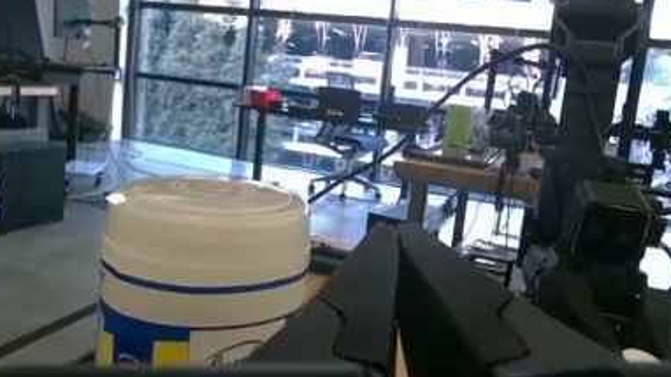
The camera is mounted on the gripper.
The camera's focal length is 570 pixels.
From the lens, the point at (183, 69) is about 531 centimeters away.
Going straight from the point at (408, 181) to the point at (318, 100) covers 243 centimeters.
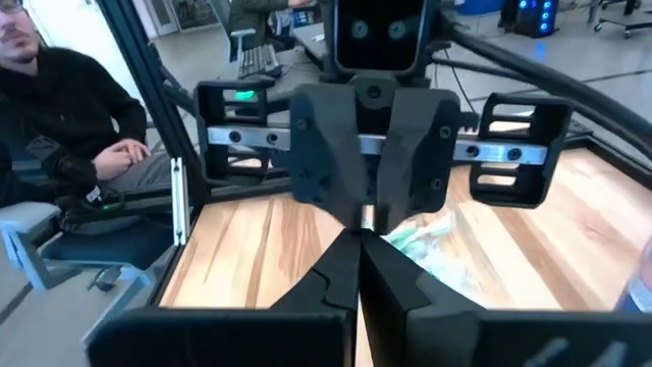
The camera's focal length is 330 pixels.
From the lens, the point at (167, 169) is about 101 centimeters away.
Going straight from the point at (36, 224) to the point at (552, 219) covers 116 centimeters.
